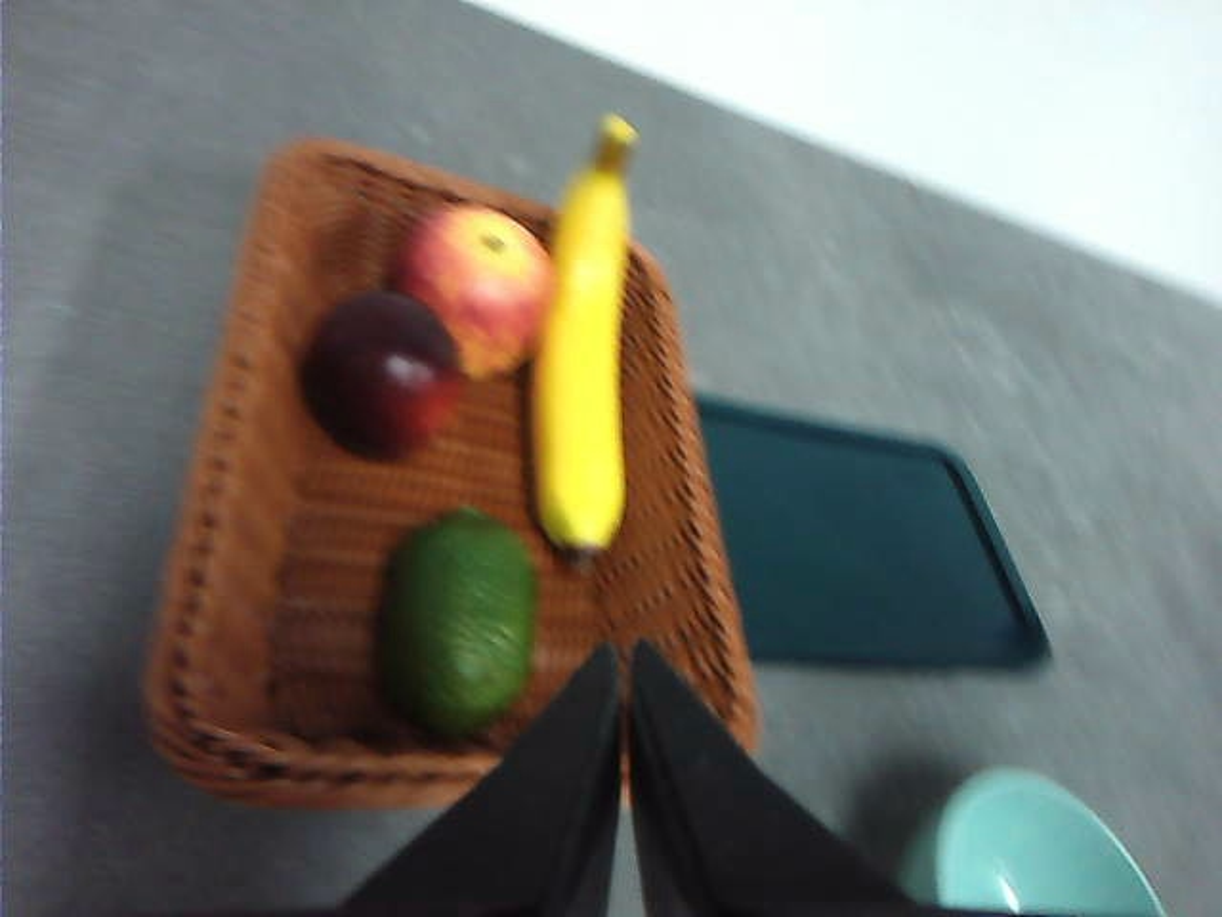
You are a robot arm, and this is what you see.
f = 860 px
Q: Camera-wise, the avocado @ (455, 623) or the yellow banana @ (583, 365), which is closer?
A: avocado
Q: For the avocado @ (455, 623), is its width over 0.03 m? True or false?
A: true
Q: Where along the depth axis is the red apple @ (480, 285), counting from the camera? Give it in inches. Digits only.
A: 14.4
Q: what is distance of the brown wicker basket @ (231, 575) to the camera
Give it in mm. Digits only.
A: 270
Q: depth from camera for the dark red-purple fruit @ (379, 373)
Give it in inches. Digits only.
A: 12.9
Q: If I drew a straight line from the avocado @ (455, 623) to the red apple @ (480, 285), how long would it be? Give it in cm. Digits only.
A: 15.1
